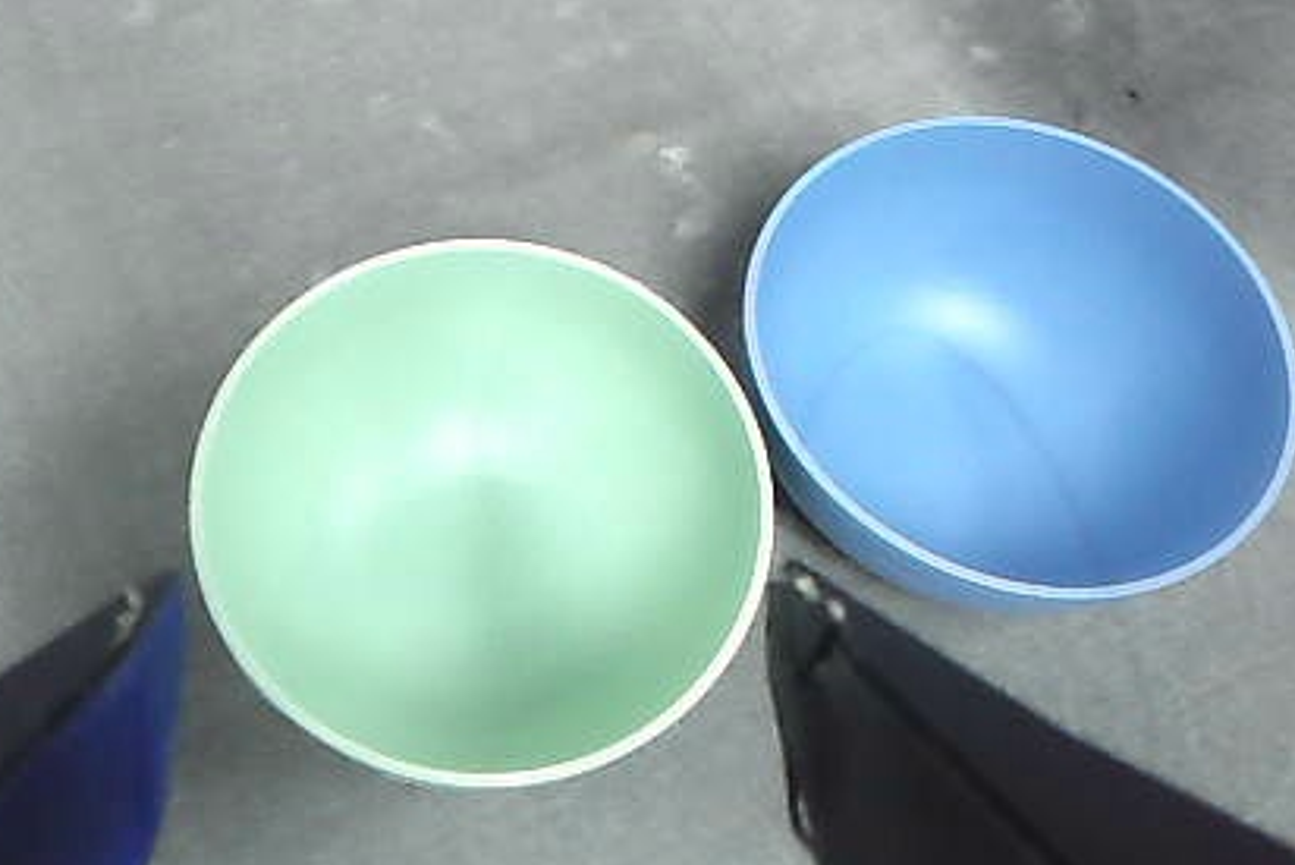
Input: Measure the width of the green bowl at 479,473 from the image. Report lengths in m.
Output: 0.15 meters
